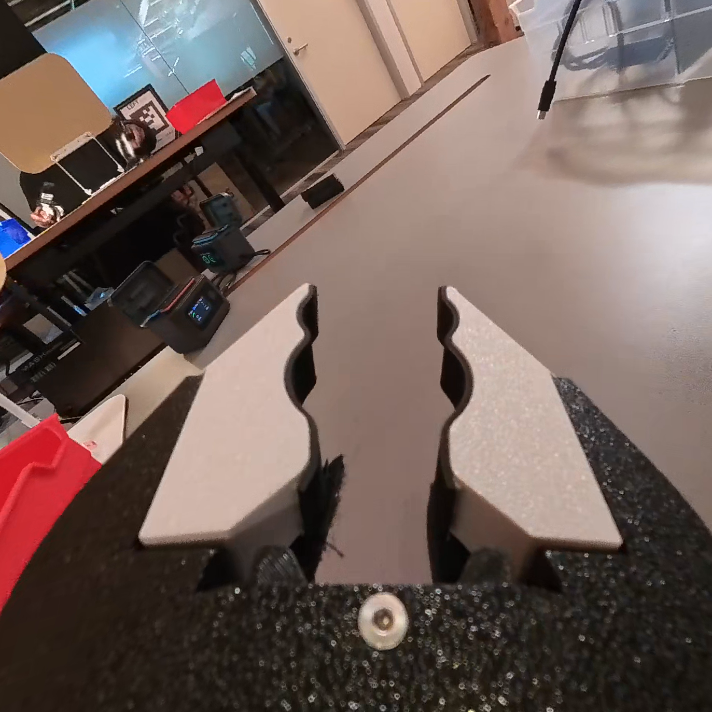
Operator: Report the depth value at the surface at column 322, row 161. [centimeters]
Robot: 409.7 cm.
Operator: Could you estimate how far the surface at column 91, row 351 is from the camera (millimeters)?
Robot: 587 mm.
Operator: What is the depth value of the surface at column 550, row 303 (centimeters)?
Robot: 23.3 cm.
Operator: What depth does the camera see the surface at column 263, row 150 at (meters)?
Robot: 3.830 m.
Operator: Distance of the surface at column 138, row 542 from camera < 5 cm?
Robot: No.
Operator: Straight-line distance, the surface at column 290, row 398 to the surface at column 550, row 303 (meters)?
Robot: 0.195 m.
